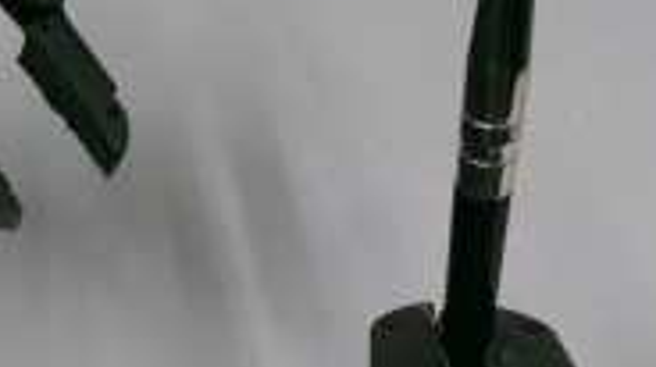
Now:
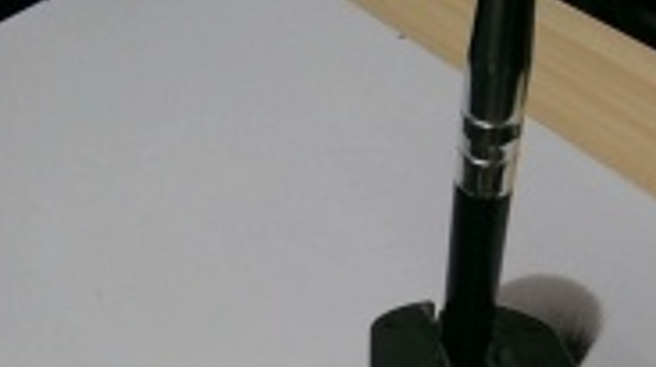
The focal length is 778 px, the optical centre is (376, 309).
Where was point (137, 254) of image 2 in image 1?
[598, 90]
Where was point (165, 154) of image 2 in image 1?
[624, 16]
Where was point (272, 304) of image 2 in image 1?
out of view
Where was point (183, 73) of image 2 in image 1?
out of view
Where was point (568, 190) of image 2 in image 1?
out of view
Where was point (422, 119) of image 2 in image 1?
out of view
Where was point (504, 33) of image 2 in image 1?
on the gripper
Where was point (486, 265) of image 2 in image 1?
on the gripper
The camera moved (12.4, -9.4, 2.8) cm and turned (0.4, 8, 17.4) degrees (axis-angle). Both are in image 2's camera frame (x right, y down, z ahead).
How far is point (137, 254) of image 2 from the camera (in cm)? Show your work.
Same point in image 1: (598, 90)
Lens distortion: small
Without the rotation = (598, 90) rotated by (-0.4, -8, -17.4) degrees = (414, 62)
Shift in x = 414 − 137 = 277 px
Pixels from centre = 414 − 376 = 38 px
Depth = (focal length × move right − pixels from centre × move ahead) ÷ shift = (778 × 12.4 − 38 × 2.8) ÷ 277 = (9647.2 − 106.4) ÷ 277 = 9540.8 ÷ 277 = 34.4 cm
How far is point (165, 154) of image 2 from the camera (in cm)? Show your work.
Same point in image 1: (624, 16)
Lens distortion: small
Without the rotation = (624, 16) rotated by (-0.4, -8, -17.4) degrees = (416, -13)
Shift in x = 416 − 165 = 251 px
Pixels from centre = 416 − 376 = 40 px
Depth = (focal length × move right − pixels from centre × move ahead) ÷ shift = (778 × 12.4 − 40 × 2.8) ÷ 251 = (9647.2 − 112) ÷ 251 = 9535.2 ÷ 251 = 38.0 cm
